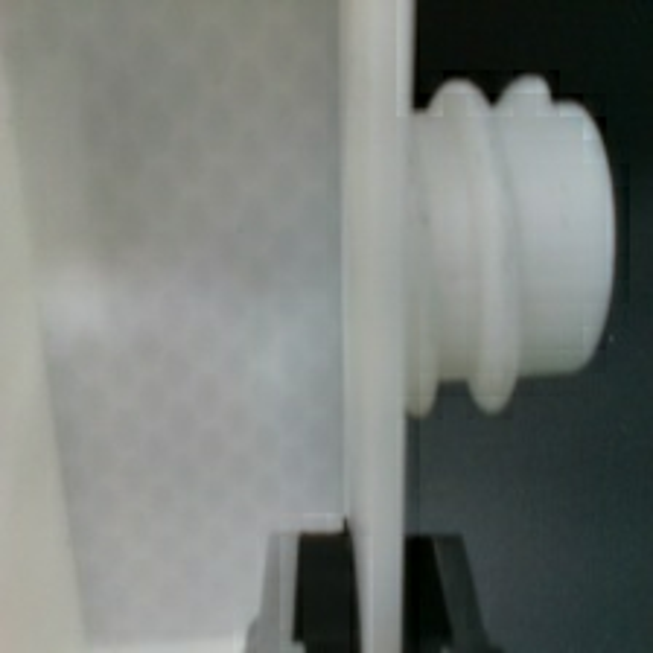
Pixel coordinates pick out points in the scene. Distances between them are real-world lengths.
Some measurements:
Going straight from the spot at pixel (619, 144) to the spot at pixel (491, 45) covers 0.031 m.
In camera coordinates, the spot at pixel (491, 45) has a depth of 0.092 m.
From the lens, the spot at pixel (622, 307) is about 0.103 m away.
